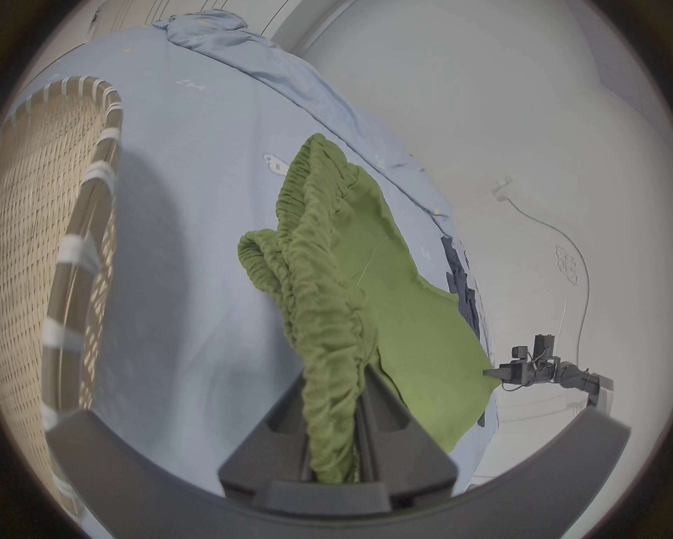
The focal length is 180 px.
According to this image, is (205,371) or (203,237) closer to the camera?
(205,371)

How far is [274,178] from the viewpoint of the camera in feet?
0.648

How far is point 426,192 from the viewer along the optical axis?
0.628m

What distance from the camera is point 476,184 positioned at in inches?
43.15

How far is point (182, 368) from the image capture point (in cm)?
8.3

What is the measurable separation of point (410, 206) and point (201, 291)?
60.2 centimetres

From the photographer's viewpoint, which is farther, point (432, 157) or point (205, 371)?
point (432, 157)

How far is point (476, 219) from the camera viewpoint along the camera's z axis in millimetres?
1008

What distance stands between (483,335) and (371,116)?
1.103m

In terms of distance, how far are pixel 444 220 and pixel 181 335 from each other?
0.913 metres

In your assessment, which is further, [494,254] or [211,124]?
[494,254]

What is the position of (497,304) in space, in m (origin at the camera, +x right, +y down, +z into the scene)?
(0.872, 0.190, 0.769)

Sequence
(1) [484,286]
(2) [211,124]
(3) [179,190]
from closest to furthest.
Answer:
(3) [179,190] → (2) [211,124] → (1) [484,286]

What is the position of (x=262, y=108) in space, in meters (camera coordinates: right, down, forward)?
(-0.130, -0.283, 0.239)

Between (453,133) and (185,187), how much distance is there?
1776mm

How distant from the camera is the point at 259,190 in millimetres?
176

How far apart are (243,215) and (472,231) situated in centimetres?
133.0

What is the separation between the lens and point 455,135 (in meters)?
1.101

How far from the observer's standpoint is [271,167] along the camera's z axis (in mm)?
201

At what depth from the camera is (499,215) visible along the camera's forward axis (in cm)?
88.3

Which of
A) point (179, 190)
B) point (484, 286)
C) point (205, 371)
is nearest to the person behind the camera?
point (205, 371)

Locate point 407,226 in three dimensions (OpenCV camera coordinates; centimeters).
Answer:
(18.2, -11.1, 44.2)

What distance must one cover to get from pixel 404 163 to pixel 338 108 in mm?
284
